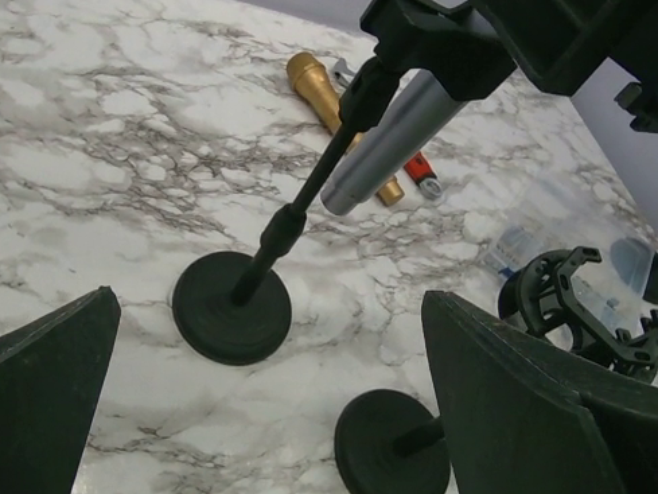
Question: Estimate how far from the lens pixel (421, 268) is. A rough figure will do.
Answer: 0.62 m

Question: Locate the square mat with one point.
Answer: Square mat not found

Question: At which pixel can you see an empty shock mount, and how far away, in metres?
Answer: (583, 311), 0.34 m

